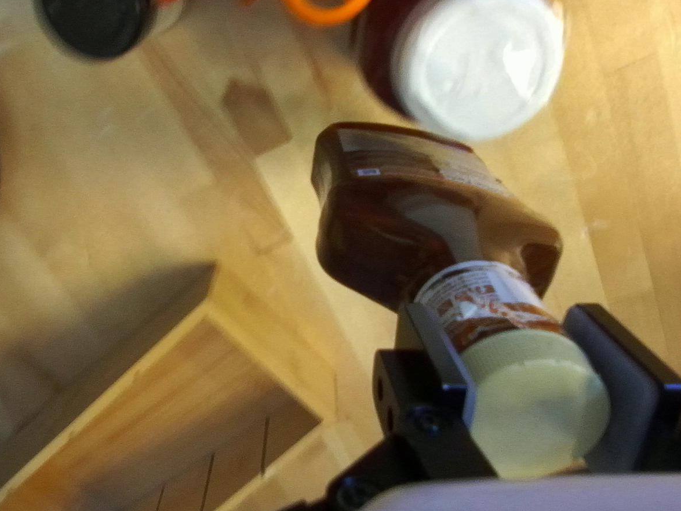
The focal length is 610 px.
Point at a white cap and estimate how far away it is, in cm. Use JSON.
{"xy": [479, 50], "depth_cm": 19.7}
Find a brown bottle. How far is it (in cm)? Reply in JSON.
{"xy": [432, 241], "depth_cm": 17.7}
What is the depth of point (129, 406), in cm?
48.3
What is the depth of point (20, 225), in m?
0.418
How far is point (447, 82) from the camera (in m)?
0.203
